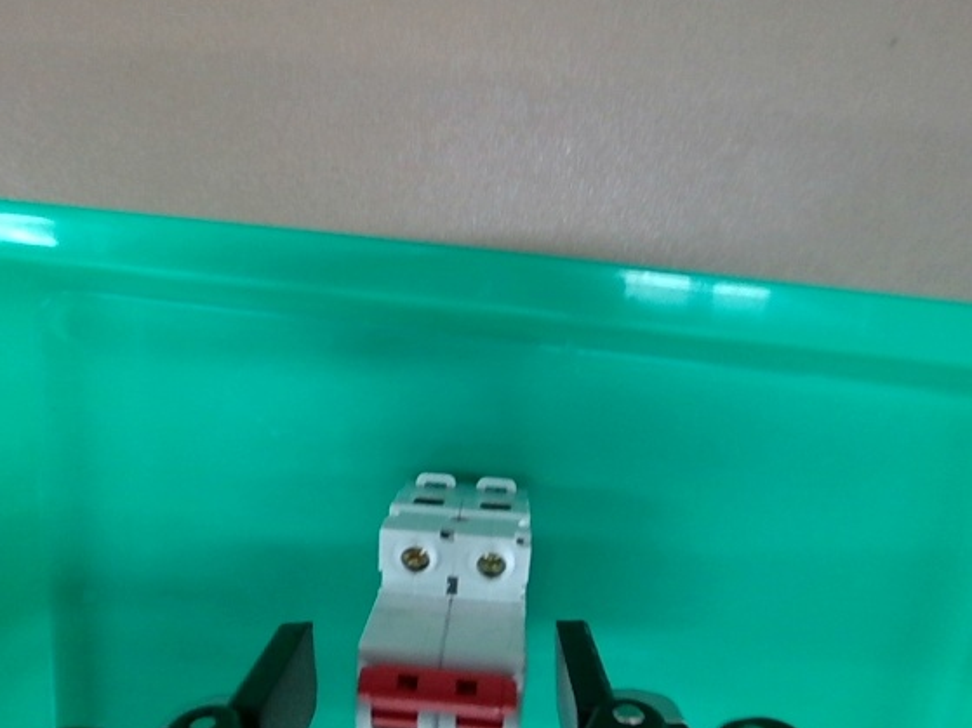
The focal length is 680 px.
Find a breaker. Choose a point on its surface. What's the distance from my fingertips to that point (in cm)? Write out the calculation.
Where the fingertips would meet: at (432, 652), depth ≈ 16.4 cm
Breaker: at (444, 643), depth ≈ 14.3 cm
Forward = object depth − fingertip depth = 14.3 − 16.4 = -2.1 cm
Right of the fingertips ≈ 0.4 cm
Down from the fingertips ≈ -0.9 cm
Total distance = √(forward² + right² + down²) = √((-2.1)² + 0.4² + (-0.9)²) = 2.3 cm
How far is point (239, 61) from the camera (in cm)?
17.7
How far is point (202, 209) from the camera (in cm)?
18.7
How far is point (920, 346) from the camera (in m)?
0.15
